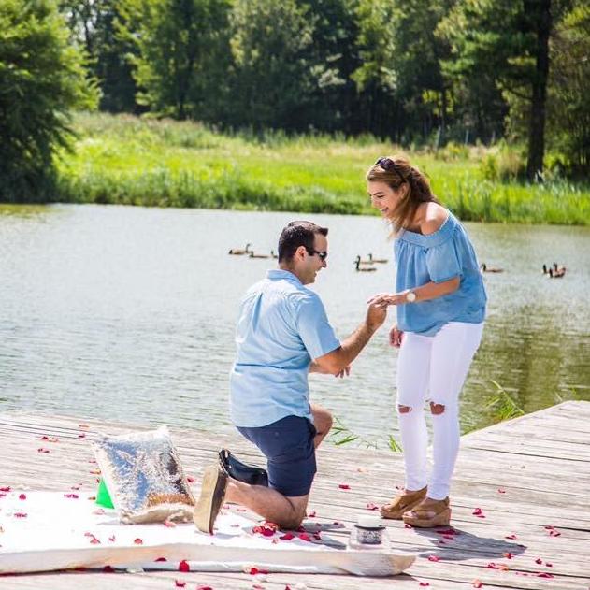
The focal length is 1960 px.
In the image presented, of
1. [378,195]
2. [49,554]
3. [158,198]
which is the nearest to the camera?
[49,554]

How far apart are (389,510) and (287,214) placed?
4246cm

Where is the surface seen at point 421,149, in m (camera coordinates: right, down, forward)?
(5.07, -5.86, 78.70)

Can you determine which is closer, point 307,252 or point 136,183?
point 307,252

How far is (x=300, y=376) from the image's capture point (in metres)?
8.09

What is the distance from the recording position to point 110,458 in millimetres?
8168

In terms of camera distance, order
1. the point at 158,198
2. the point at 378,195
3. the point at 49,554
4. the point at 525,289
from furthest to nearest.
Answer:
the point at 158,198, the point at 525,289, the point at 378,195, the point at 49,554

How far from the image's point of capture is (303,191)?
52391 millimetres

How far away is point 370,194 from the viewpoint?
8.49 m

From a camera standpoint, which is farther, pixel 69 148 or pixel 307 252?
pixel 69 148

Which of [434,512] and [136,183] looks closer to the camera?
[434,512]

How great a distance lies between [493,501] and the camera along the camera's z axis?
936cm

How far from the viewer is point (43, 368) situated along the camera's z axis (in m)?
18.4

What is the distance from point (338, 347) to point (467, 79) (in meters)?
64.3

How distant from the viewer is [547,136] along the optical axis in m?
59.0

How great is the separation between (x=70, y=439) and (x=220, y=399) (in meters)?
5.84

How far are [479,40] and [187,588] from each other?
5030cm

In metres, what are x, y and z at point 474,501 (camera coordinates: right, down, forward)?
(0.85, 0.98, 9.29)

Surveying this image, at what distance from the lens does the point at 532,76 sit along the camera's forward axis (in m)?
56.2

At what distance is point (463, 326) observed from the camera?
8.32 metres

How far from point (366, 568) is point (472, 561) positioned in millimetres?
562

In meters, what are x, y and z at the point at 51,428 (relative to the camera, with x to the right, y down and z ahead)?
(-1.38, 0.76, 11.14)

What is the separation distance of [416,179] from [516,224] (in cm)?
3850
